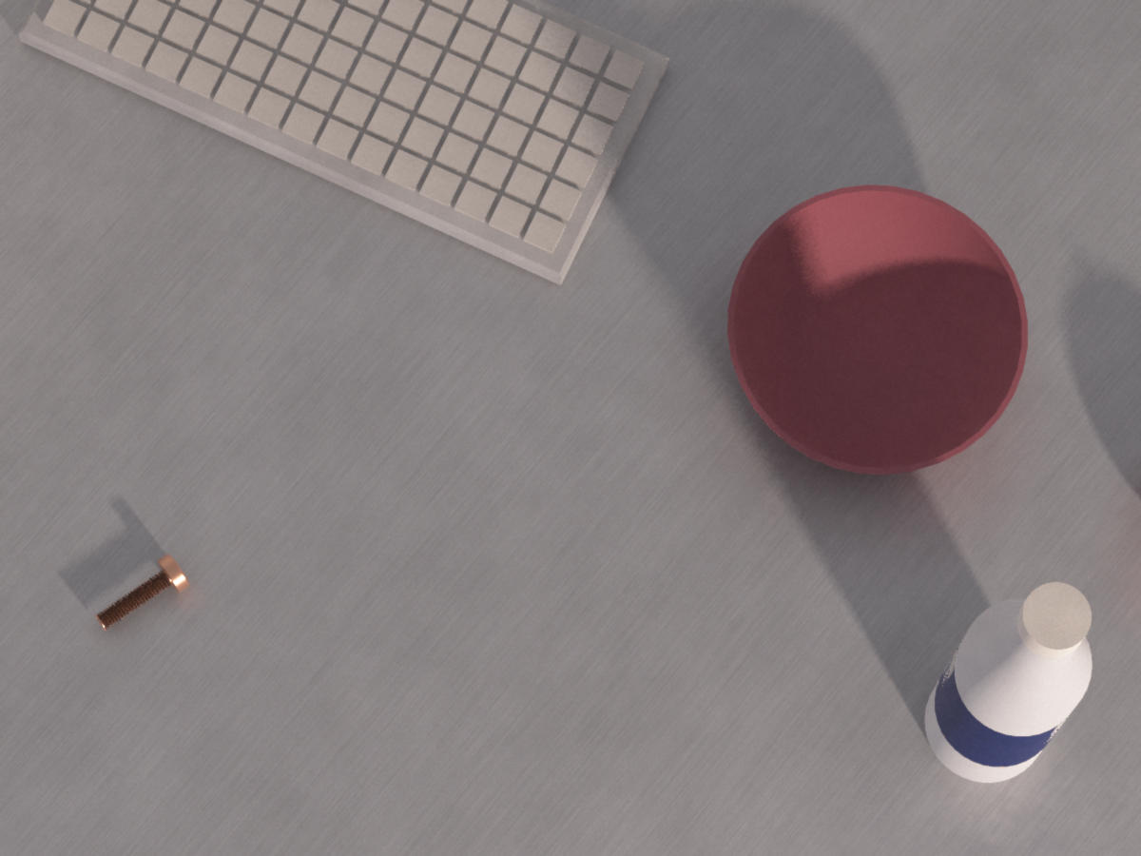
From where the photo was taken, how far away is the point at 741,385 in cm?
199.7

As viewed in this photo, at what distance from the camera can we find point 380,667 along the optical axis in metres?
2.01

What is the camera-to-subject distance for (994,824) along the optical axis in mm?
1996

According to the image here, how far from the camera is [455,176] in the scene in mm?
2057

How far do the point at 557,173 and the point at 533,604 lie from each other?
8.57 inches

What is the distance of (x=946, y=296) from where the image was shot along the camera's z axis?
80.89 inches

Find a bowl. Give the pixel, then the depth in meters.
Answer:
(878, 329), 2.057 meters

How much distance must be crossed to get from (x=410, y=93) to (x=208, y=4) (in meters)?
0.11

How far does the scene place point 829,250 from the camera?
6.737ft

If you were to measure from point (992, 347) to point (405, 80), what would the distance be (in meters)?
0.32

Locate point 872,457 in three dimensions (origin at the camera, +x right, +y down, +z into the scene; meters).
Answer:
(0.148, 0.015, 2.022)

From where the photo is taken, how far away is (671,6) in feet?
6.90

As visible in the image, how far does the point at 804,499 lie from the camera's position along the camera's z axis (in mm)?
2037

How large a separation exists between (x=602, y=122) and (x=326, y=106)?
138 mm

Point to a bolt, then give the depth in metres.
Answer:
(145,592), 1.998 metres

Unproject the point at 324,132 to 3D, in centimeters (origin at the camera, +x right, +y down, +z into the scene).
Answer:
(-12.3, -14.7, 206.1)
